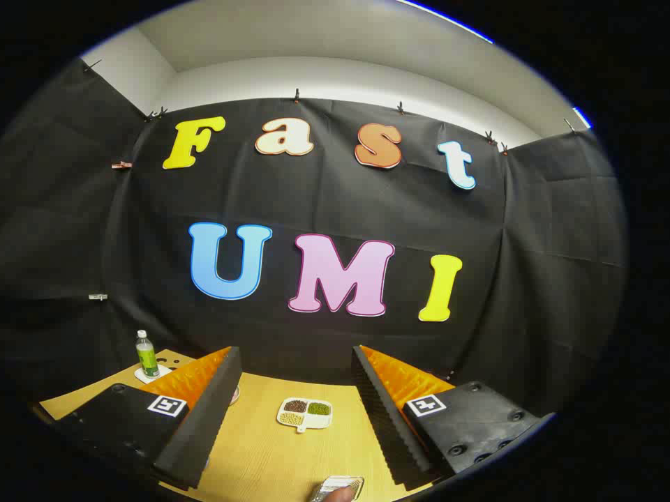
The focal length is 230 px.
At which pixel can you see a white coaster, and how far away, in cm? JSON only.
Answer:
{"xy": [143, 376], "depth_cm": 44.9}

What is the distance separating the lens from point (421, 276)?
84.0 cm

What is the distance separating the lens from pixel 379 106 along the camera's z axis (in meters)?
0.884

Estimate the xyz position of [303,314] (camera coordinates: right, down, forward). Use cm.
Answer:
(-10.7, 26.3, 78.9)

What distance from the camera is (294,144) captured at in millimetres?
838

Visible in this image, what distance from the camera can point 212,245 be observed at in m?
0.778

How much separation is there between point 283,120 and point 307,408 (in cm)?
126.3

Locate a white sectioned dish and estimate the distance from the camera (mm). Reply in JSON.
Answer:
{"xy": [304, 413], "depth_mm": 500}

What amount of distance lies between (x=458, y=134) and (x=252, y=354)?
1510 millimetres

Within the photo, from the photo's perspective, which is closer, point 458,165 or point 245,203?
point 245,203

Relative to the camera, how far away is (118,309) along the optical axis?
28.03 inches

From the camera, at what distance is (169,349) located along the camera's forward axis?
0.762 metres

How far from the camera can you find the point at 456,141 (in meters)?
0.897

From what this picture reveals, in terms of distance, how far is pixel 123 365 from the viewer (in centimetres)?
63.7

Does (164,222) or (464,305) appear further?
(464,305)

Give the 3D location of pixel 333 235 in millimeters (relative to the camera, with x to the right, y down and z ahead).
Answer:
(-5, -64, 816)

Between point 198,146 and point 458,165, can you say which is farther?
point 458,165

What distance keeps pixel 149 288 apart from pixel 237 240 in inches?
20.36

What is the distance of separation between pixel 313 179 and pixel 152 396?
867 millimetres
